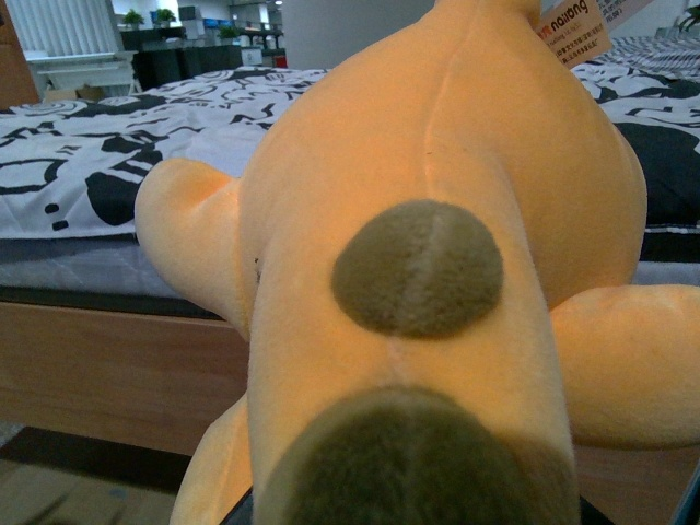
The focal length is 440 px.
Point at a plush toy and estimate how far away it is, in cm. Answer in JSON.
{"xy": [419, 252], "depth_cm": 7.1}
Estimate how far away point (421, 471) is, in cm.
5.8
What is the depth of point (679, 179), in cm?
27.4
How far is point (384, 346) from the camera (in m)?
0.068
